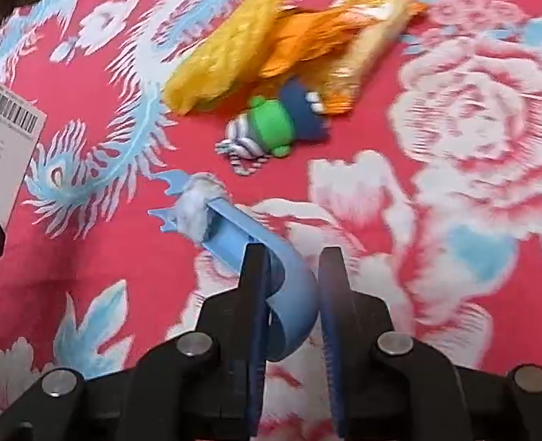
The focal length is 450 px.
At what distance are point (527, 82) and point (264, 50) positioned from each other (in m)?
0.129

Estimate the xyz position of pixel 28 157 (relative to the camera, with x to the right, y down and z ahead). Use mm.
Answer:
(-106, -23, 172)

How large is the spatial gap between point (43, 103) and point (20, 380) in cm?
20.1

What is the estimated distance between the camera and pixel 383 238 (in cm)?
17.1

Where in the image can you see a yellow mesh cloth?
[226, 50]

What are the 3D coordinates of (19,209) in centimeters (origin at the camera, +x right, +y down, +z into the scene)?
(-15.4, -0.1, 24.2)

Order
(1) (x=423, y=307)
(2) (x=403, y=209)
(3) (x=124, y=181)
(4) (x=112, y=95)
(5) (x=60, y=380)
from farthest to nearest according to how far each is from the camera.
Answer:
(4) (x=112, y=95) > (3) (x=124, y=181) > (2) (x=403, y=209) > (1) (x=423, y=307) > (5) (x=60, y=380)

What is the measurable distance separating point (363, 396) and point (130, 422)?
0.038 metres

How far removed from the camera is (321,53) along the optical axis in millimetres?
185

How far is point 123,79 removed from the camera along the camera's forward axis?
274 mm

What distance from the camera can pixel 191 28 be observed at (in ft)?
0.920

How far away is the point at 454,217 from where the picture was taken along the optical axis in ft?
0.544

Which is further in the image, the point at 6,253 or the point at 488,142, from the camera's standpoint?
the point at 6,253

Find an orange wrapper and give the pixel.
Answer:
(352, 24)

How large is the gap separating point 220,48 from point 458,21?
0.462 ft

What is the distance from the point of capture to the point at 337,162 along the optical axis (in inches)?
7.67

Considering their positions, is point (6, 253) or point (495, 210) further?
point (6, 253)

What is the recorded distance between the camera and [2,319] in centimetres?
20.6

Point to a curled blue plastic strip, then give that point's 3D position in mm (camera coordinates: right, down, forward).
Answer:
(297, 294), at (7, 20, 118)

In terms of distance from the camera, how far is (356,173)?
0.620 feet
